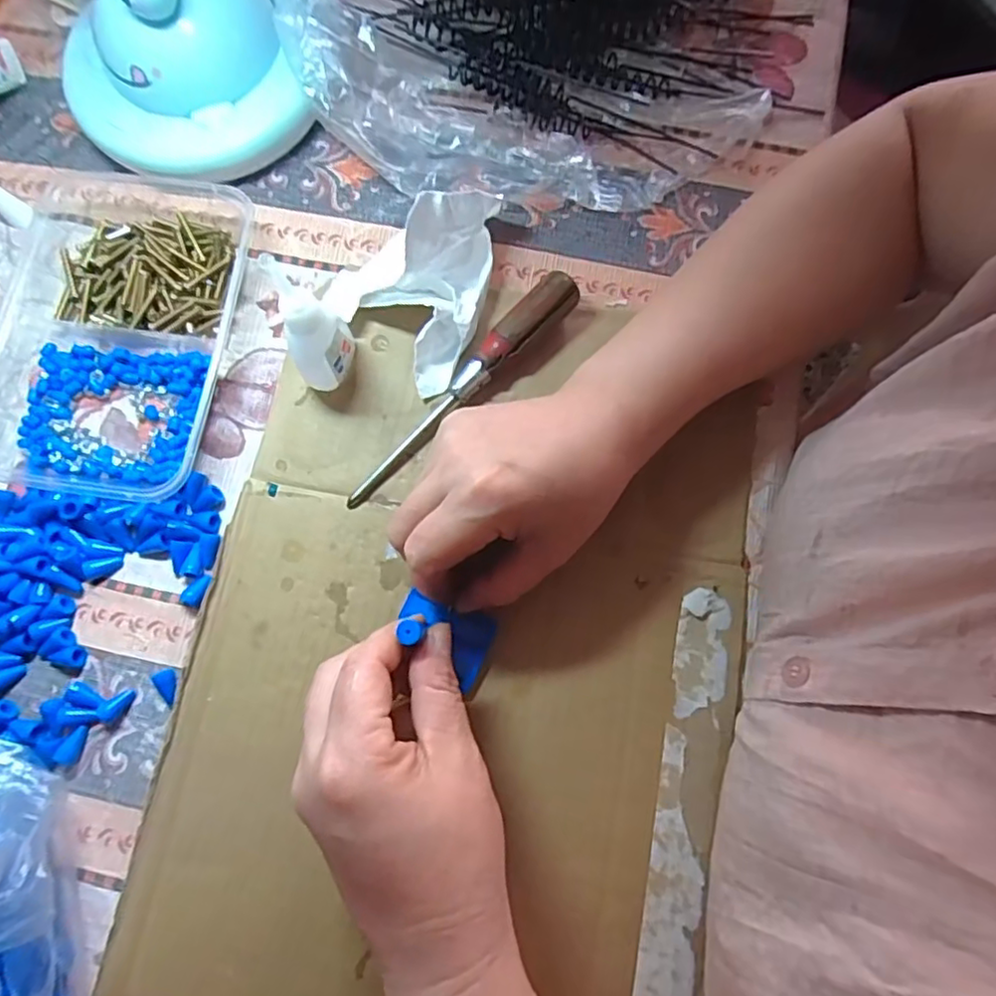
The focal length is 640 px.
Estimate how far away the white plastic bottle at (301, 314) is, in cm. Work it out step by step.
Opposite edges: (270, 256), (316, 391)
True size across the view: about 6.6 cm
Size in pixels = sqrt((316 - 270)^2 + (391 - 256)^2) = 143 px
Distance = focal length * true size / size in pixels = 640 * 6.6 / 143 = 29.5 cm
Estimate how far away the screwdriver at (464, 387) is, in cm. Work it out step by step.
Opposite edges: (572, 277), (346, 505)
True size across the view: about 15.9 cm
Size in pixels = sqrt((572 - 346)^2 + (505 - 277)^2) = 321 px
Distance = focal length * true size / size in pixels = 640 * 15.9 / 321 = 31.7 cm
